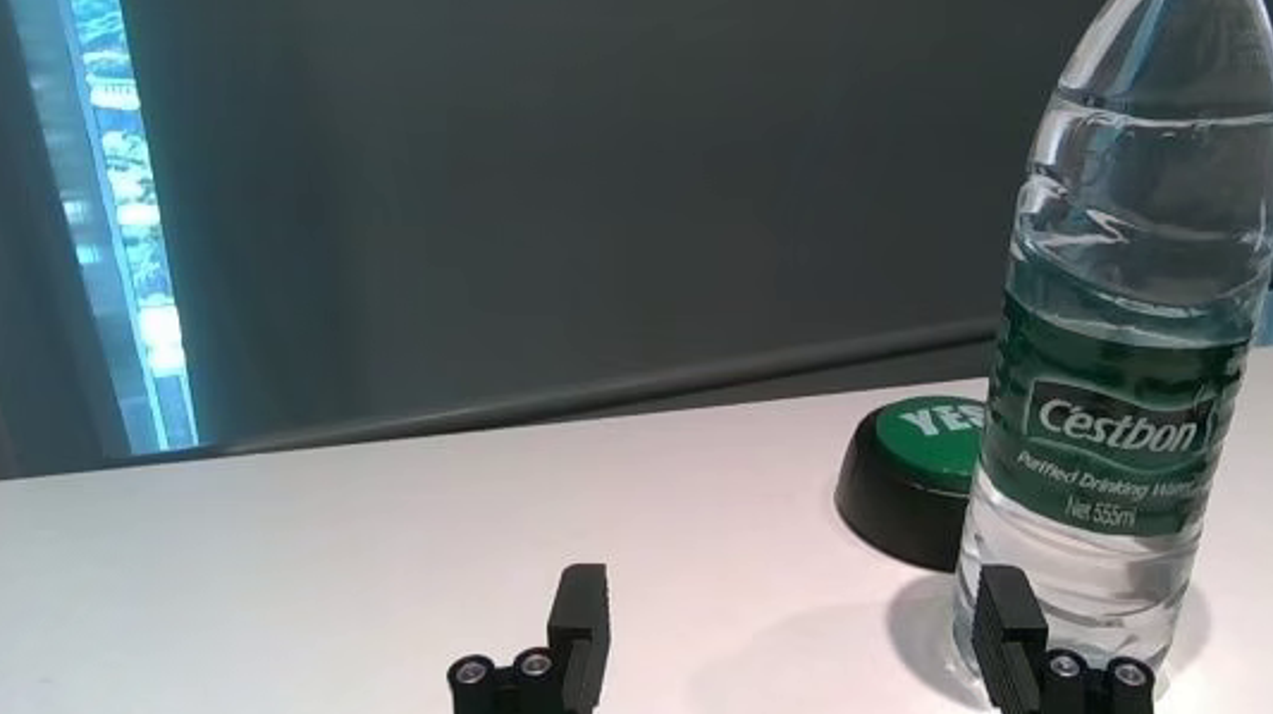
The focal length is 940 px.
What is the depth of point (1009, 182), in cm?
99.3
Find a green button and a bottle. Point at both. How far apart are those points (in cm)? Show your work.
Green button: pixel (930, 433), depth ~ 34.4 cm
Bottle: pixel (1152, 189), depth ~ 20.6 cm
Offset across the image ~ 7.1 cm
Depth offset = 34.4 - 20.6 = 13.8 cm
Distance = sqrt(offset across the image**2 + depth offset**2) = sqrt(7.1**2 + 13.8**2) = 15.5 cm
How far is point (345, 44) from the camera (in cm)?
70.3
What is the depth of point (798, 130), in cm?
87.0
